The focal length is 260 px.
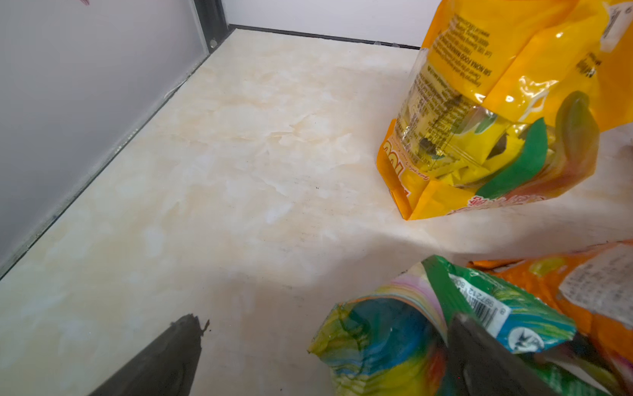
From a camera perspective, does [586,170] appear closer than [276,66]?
Yes

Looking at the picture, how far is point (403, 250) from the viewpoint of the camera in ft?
0.584

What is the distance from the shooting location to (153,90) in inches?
12.63

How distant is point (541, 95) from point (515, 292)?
0.283 ft

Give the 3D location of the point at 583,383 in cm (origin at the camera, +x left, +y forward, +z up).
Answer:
(-9.4, 9.2, -6.1)

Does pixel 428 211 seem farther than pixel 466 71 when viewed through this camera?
Yes

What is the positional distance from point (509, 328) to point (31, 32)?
14.24 inches

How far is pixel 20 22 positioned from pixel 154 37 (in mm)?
136

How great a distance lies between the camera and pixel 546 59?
0.108m

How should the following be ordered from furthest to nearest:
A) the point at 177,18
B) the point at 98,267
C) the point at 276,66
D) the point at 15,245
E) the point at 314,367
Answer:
the point at 177,18 → the point at 276,66 → the point at 15,245 → the point at 98,267 → the point at 314,367

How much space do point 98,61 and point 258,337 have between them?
29.5cm

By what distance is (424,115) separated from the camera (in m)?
0.147

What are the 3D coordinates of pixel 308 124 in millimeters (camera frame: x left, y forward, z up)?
(8, 248, 68)

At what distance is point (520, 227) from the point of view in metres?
0.191

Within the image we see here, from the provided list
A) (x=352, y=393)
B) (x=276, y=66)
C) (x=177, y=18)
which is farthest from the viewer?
(x=177, y=18)

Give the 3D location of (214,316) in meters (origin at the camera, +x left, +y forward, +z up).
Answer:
(0.058, 0.150, -0.063)

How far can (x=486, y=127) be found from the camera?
0.125 meters

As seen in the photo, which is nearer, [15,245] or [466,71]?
[466,71]

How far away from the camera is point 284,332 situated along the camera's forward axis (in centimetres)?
14.7

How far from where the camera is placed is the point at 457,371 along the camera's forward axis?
0.086 m

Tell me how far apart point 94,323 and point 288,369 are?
109 mm

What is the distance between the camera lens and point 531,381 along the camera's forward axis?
0.214 ft

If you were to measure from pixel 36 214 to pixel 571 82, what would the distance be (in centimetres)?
39.3
